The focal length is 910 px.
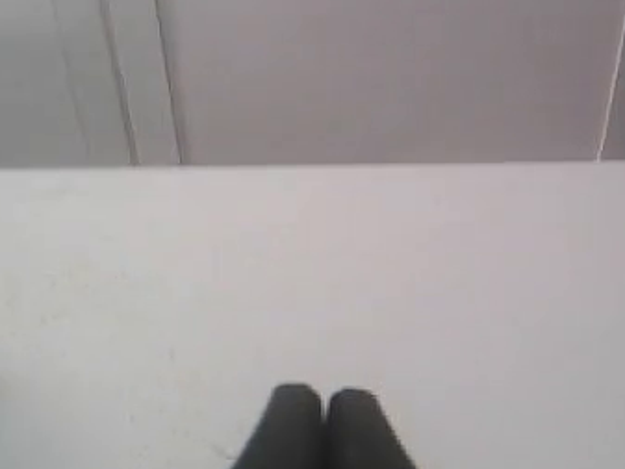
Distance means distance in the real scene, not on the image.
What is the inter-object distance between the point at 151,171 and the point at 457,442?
0.33 metres

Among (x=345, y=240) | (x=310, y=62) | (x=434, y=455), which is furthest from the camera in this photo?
(x=310, y=62)

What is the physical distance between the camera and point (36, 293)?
581mm

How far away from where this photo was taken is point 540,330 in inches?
20.99

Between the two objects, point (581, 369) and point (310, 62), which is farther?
point (310, 62)

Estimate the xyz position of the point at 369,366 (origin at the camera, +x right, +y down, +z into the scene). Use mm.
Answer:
(32, 74, 518)

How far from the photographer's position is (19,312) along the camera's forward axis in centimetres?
56.8

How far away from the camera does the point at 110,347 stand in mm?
540

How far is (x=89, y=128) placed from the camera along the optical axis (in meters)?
0.87

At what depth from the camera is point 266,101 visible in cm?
84.1

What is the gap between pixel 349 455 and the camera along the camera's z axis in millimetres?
95

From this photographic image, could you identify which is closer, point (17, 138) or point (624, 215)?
point (624, 215)

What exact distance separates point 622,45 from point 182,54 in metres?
0.39

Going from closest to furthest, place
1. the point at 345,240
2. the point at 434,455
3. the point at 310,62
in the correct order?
the point at 434,455, the point at 345,240, the point at 310,62

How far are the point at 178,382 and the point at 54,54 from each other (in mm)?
423

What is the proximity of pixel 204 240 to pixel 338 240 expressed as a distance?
3.54 inches

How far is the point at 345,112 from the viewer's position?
0.84 m

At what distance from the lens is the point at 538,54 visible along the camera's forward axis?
2.611ft

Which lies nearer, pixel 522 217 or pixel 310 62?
pixel 522 217

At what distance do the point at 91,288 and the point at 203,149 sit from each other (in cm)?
32.1

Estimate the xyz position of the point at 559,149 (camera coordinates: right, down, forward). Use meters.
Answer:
(0.231, -0.080, 0.852)

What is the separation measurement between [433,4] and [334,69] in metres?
0.10

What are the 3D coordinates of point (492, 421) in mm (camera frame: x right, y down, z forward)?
(94, 98, 483)
